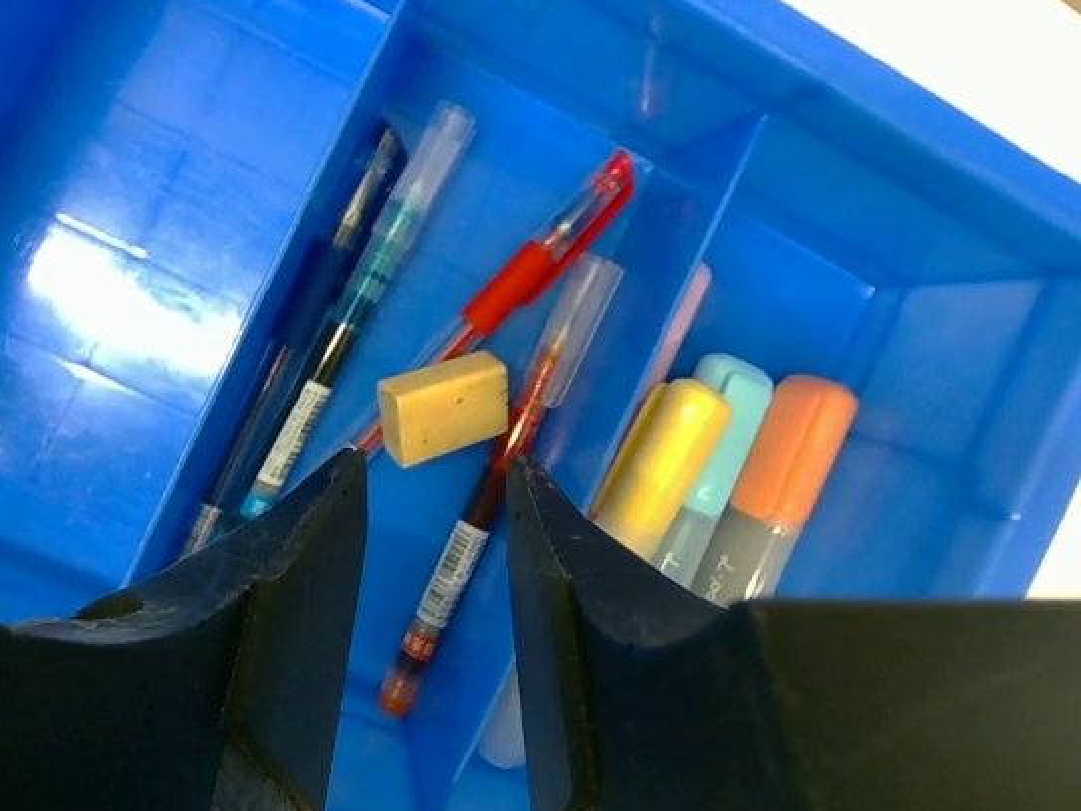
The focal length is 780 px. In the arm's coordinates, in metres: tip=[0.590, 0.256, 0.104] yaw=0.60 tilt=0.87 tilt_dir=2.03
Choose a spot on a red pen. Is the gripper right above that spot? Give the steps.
Red pen: at (590, 288)
Going straight down, the gripper lands at: (410, 443)
Gap right in the image ≈ 0.050 m
Gap up in the image ≈ 0.041 m
Image right, in the arm's axes = (cos(yaw), sin(yaw)) = (cos(0.60), sin(0.60)) = (0.825, 0.565)
Image up, in the arm's axes = (-sin(yaw), cos(yaw)) = (-0.565, 0.825)
Move = gap right × image right + gap up × image up = 0.050 × (0.825, 0.565) + 0.041 × (-0.565, 0.825) = (0.018, 0.062) m
Target = tip + move = (0.590, 0.256) + (0.018, 0.062) = (0.608, 0.318) m
Length of the move = √(0.018² + 0.062²) = 0.065 m
Lined up (within 0.02 m)? 0.065 ≥ 0.02, so no
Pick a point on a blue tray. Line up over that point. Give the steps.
Blue tray: at (121, 98)
Going straight down, the gripper lands at: (410, 443)
Gap right in the image ≈ -0.074 m
Gap up in the image ≈ 0.090 m
Image right, in the arm's axes = (cos(yaw), sin(yaw)) = (cos(0.60), sin(0.60)) = (0.825, 0.565)
Image up, in the arm's axes = (-sin(yaw), cos(yaw)) = (-0.565, 0.825)
Move = gap right × image right + gap up × image up = -0.074 × (0.825, 0.565) + 0.090 × (-0.565, 0.825) = (-0.112, 0.032) m
Target = tip + move = (0.590, 0.256) + (-0.112, 0.032) = (0.478, 0.288) m
Length of the move = √((-0.112)² + 0.032²) = 0.116 m
Lined up already (within 0.02 m)? 0.116 ≥ 0.02, so no
